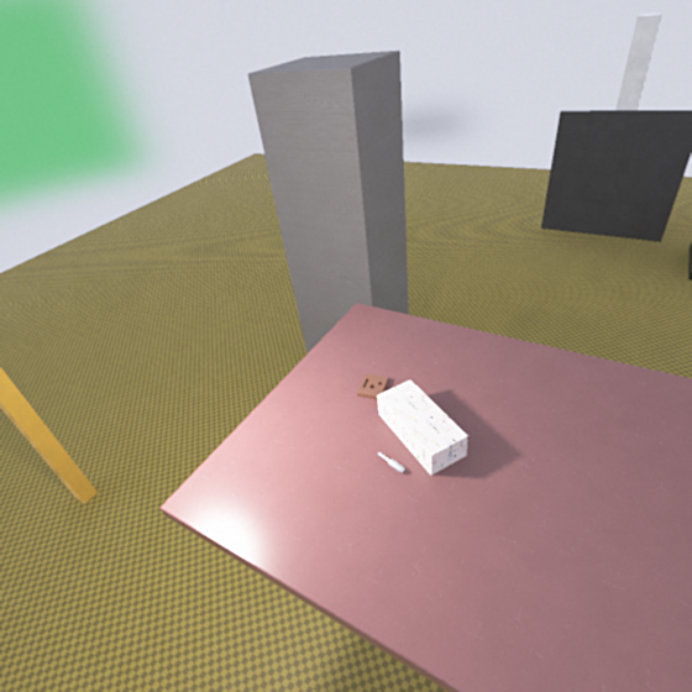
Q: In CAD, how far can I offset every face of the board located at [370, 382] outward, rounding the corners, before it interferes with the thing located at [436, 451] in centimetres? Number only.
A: 3.3
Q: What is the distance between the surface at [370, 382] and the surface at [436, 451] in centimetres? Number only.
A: 26.9
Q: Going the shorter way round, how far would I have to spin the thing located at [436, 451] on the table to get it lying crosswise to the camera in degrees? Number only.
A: 62
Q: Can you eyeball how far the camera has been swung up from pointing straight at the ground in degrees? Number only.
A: 52
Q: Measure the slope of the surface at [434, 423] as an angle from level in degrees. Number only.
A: 0
